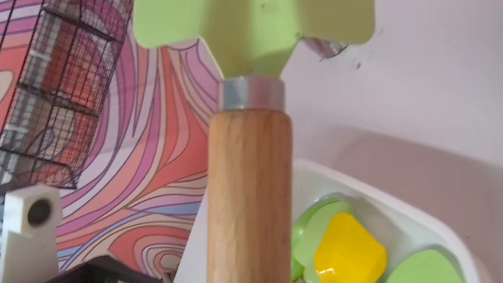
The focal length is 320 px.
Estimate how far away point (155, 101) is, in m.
0.689
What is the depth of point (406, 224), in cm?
30.6
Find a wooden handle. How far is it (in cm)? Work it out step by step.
Pixel: (250, 218)
Edges: (207, 259), (290, 260)
Span in the image = √((290 − 207)² + (260 − 259)²) = 83 px
Actual span ≈ 2.1 cm
Depth = focal length × actual span / span in the image = 320 × 2.1 / 83 = 8.1 cm
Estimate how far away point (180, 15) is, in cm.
9.4
